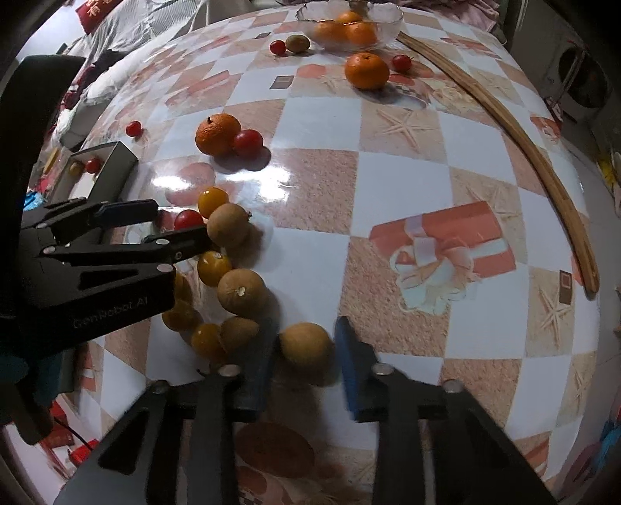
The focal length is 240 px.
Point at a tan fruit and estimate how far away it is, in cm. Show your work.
Pixel: (242, 291)
Edge pixels: (232, 312), (252, 271)
Apparent span = sqrt((252 - 232)^2 + (312 - 271)^2) = 46 px
Actual span ≈ 2.4 cm
Depth = focal length * actual span / apparent span = 240 * 2.4 / 46 = 12.5 cm
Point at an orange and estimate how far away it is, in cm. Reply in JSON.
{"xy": [216, 132], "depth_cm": 14.4}
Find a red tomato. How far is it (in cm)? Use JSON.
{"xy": [188, 218], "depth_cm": 14.0}
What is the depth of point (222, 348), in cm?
12.1
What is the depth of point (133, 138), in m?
0.21
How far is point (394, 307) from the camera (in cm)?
12.4
